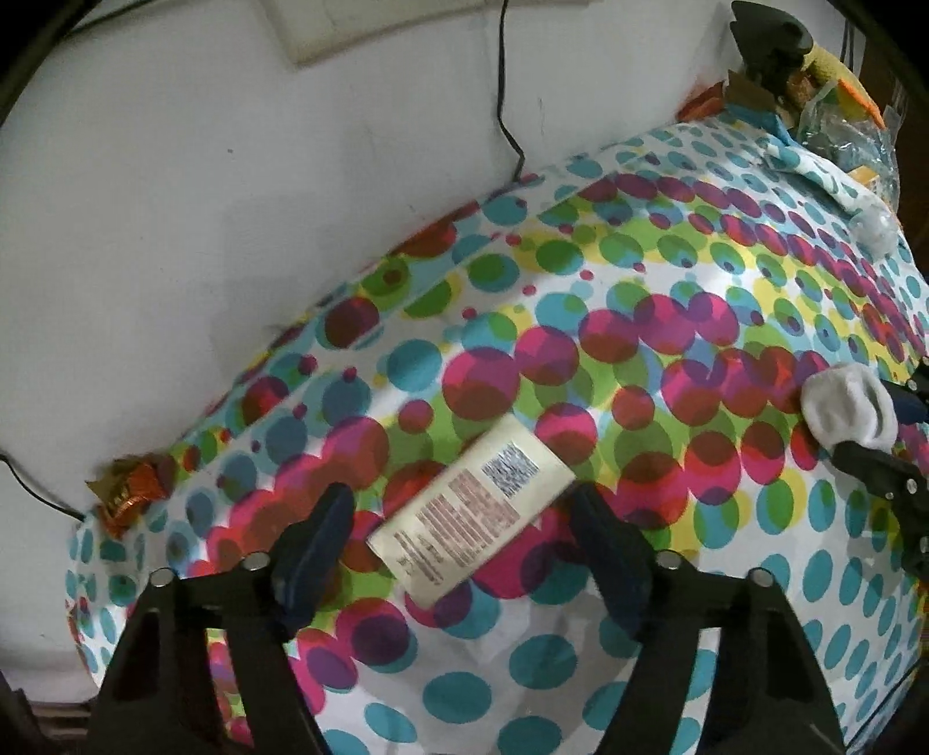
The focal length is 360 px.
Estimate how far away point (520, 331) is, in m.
0.151
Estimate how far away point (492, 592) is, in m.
0.115
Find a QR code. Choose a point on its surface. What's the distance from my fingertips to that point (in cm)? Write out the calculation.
Where the fingertips would meet: pixel (462, 487), depth ≈ 13.1 cm
QR code: pixel (511, 467), depth ≈ 10.2 cm
Forward = object depth - fingertip depth = 10.2 - 13.1 = -2.9 cm
Right of the fingertips ≈ 1.4 cm
Down from the fingertips ≈ -1.3 cm
Straight-line distance = √(forward² + right² + down²) = √((-2.9)² + 1.4² + (-1.3)²) = 3.5 cm
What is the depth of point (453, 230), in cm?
17.6
